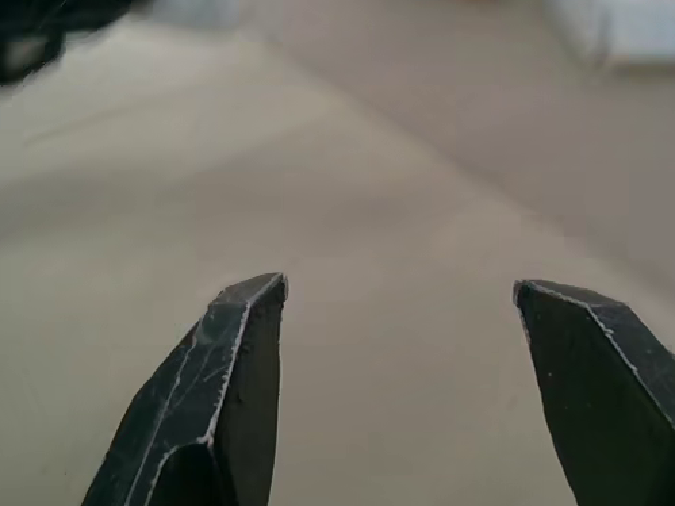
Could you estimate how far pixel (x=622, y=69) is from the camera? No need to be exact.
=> around 37 centimeters
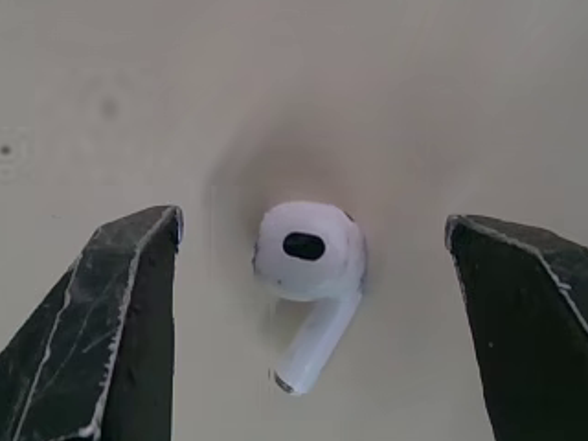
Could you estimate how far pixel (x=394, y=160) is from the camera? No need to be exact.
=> around 11 centimeters
